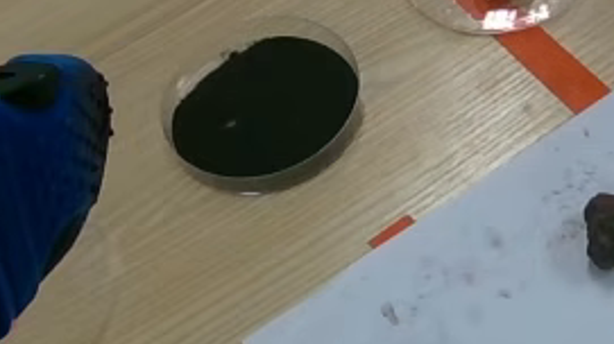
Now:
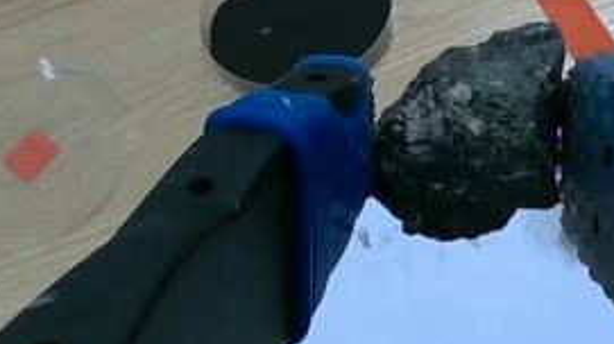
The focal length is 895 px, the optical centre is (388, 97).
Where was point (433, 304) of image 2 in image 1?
out of view
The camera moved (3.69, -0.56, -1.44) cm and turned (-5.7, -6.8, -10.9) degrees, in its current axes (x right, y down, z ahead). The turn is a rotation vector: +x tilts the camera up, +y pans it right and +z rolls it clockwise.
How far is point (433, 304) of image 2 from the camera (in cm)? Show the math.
In image 1: out of view, so can't triangulate
Estimated depth ≈ 33.0 cm
